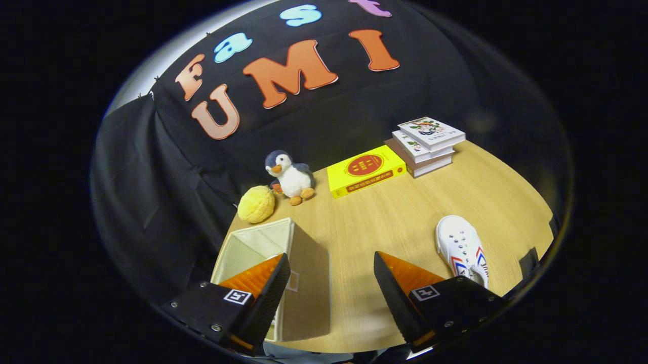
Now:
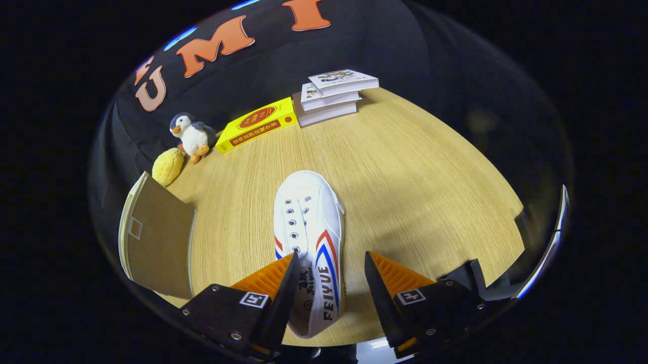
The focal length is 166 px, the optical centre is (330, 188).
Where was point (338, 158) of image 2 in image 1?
[458, 206]
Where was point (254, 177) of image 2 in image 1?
[396, 223]
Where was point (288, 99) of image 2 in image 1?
[386, 147]
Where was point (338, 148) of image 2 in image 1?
[454, 197]
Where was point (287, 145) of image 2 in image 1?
[411, 194]
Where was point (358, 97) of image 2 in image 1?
[452, 150]
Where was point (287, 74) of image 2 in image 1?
[373, 118]
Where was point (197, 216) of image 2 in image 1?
[333, 257]
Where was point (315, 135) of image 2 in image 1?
[430, 185]
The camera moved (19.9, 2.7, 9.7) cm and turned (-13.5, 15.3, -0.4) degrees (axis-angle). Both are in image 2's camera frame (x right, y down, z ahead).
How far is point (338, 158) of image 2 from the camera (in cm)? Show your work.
Match in image 1: (458, 206)
Lens distortion: too large to triangulate
Depth by eye ~ 28.3 cm
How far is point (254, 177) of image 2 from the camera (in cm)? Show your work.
Match in image 1: (396, 223)
Lens distortion: too large to triangulate
Depth by eye ~ 30.0 cm
